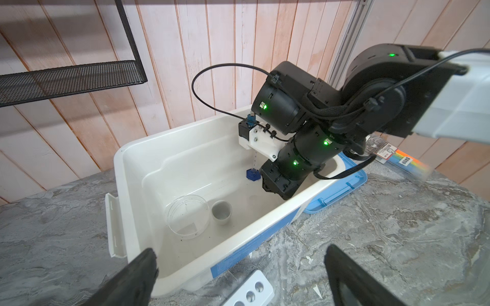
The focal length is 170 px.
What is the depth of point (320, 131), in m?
0.20
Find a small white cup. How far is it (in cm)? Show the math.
Location: (222, 207)
Endpoints: (211, 210), (230, 215)
Size in pixels = √((230 - 211)² + (215 - 210)²) = 20 px
Real size ≈ 4.4 cm
Depth = focal length · real size / size in pixels = 170 · 4.4 / 20 = 37.4 cm
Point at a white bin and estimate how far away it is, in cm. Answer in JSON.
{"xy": [191, 160], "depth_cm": 37.9}
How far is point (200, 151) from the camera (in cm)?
37.9
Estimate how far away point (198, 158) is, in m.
0.39
